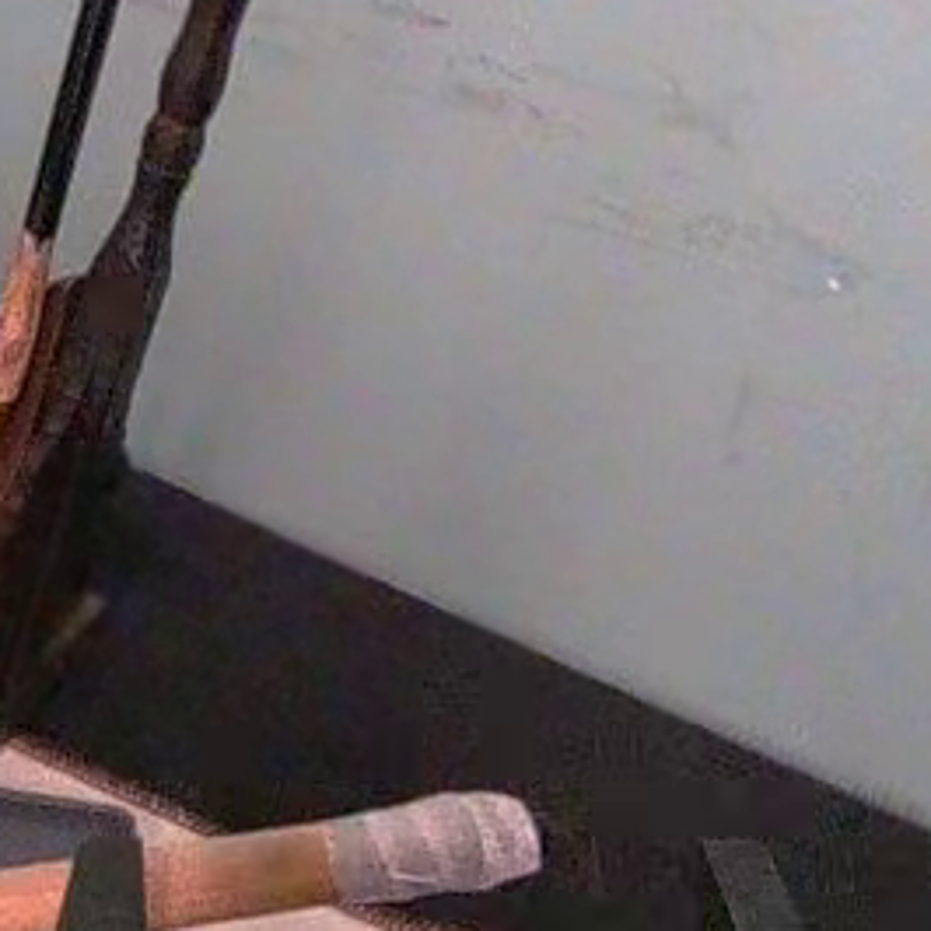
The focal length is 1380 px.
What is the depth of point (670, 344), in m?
0.431
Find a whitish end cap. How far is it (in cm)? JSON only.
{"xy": [449, 845], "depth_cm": 21.9}
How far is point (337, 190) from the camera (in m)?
0.443
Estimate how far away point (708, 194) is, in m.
0.411
